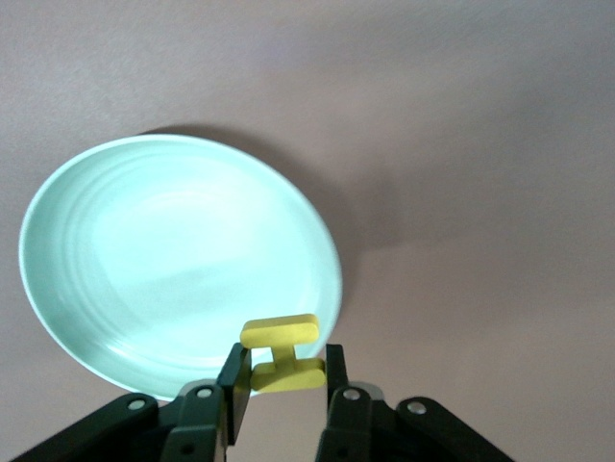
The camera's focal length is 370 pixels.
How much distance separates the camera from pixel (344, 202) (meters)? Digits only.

0.245

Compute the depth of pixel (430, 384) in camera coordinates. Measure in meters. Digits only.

0.319

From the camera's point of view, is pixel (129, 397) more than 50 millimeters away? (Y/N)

Y

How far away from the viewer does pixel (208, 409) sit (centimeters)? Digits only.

10.8

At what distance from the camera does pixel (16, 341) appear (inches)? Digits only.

11.1

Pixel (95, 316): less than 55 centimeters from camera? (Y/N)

Y

